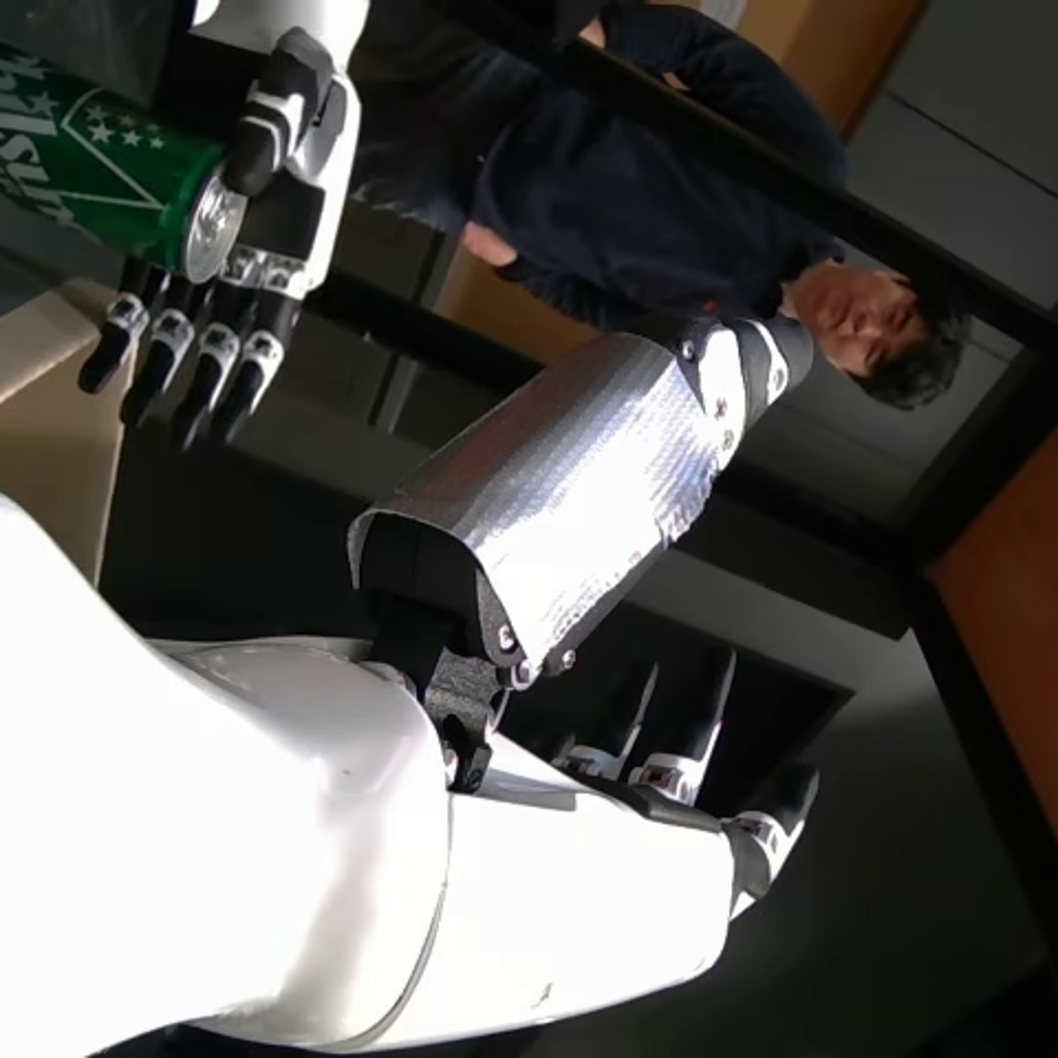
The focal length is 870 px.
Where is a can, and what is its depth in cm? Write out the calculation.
Location: (67, 148)
Opposite edges: (34, 210), (93, 87)
Span in pixels = sqrt((93 - 34)^2 + (210 - 87)^2) = 136 px
Actual span: about 5.0 cm
Depth = focal length * actual span / span in pixels = 870 * 5.0 / 136 = 32.0 cm
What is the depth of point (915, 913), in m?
3.88
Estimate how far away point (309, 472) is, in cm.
240.8
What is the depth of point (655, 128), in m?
0.76
